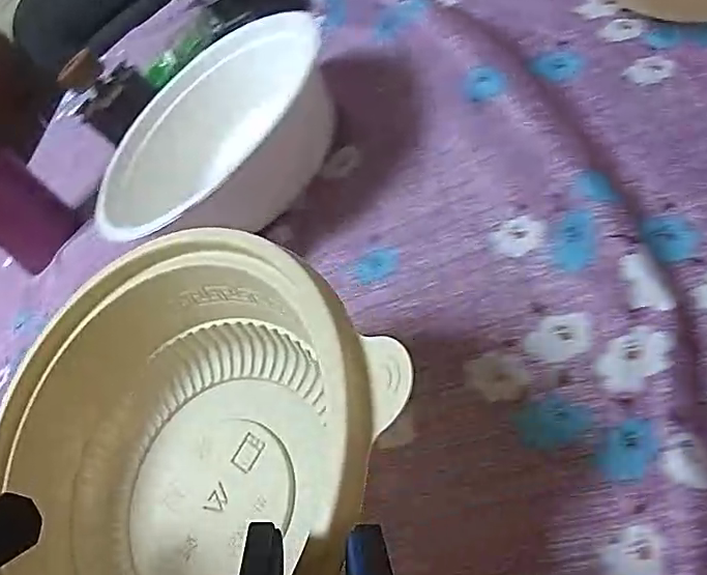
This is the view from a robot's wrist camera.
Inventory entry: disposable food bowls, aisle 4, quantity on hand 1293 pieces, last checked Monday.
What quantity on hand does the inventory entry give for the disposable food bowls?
1293 pieces
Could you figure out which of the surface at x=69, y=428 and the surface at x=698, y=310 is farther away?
The surface at x=69, y=428
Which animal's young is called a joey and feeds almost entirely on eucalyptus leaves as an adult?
The koala
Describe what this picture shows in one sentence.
A dark gripper is at the rim of a beige bowl with a tab, near a white bowl on a purple floral cloth.
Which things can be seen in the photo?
A beige bowl, a white bowl, a floral cloth, dark gripper tips and some blurry items in the background.
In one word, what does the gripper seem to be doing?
Grasping
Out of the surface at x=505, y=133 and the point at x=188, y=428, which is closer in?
The point at x=188, y=428
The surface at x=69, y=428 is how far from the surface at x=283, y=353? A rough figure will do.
9 centimeters
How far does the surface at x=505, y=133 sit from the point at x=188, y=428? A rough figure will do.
17 centimeters
